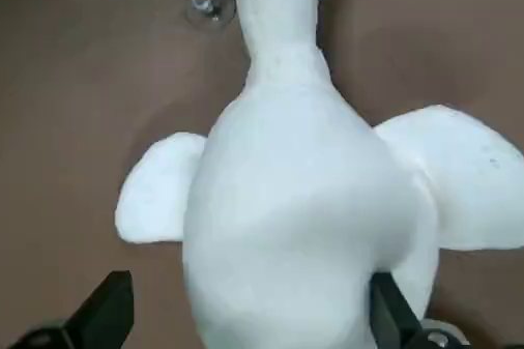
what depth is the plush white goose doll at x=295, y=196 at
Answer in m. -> Maybe 0.137 meters.
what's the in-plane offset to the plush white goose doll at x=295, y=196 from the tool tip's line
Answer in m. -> Needs 0.015 meters right and 0.036 meters up to point at the plush white goose doll at x=295, y=196.
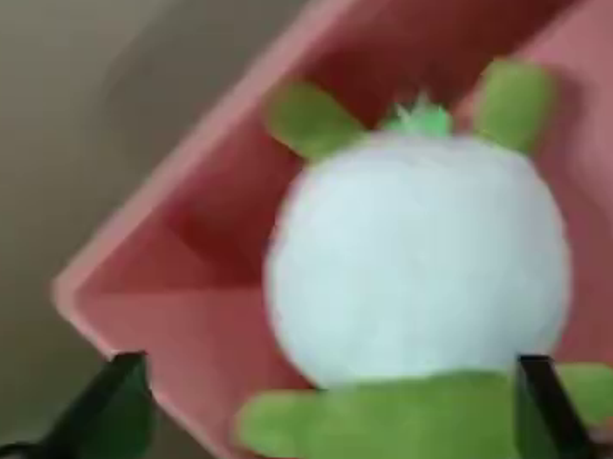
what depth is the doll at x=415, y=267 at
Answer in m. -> Maybe 0.238 meters.
